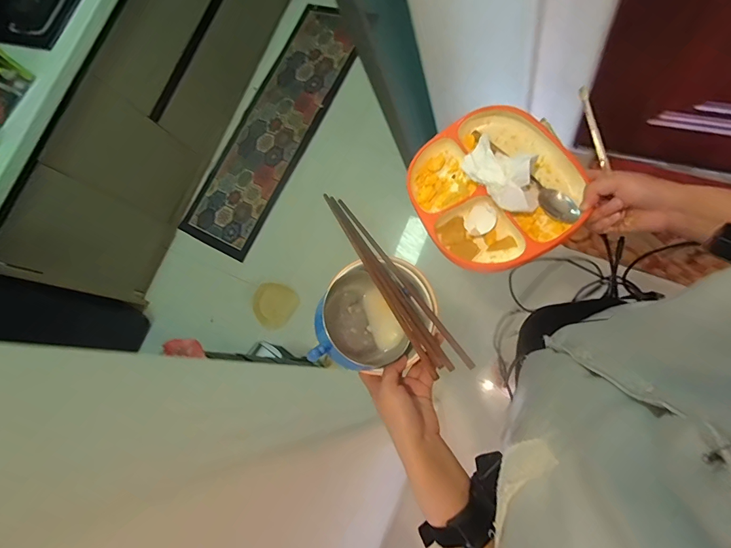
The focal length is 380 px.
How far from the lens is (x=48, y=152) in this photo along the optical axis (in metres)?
1.46

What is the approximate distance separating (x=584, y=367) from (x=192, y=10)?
6.905 ft

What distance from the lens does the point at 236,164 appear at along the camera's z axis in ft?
6.53

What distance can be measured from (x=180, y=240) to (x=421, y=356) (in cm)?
192.2

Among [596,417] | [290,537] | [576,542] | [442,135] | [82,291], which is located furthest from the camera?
[82,291]

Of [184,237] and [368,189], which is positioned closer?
[368,189]

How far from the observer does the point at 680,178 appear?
4.290 ft

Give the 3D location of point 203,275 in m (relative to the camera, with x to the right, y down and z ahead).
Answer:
(-0.806, 0.008, 1.906)

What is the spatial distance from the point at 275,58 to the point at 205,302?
1.34 meters

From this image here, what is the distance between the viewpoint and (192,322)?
6.364ft

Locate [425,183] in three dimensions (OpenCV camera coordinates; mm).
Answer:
(84, -128, 539)

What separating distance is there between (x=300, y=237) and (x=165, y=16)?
1.11 m

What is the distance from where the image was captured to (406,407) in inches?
15.49

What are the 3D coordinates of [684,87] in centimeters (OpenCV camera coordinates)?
(92.2, -53.9, 110.4)

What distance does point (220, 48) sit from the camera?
1.91 metres

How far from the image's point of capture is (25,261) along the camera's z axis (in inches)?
60.84

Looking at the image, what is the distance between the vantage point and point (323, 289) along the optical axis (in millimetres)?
1713

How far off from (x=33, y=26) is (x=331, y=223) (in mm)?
1362

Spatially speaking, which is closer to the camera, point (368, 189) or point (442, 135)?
point (442, 135)

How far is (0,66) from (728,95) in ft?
7.51

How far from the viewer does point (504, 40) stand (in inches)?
34.89

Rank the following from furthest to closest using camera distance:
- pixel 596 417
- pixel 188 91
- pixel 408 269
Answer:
pixel 188 91 → pixel 408 269 → pixel 596 417
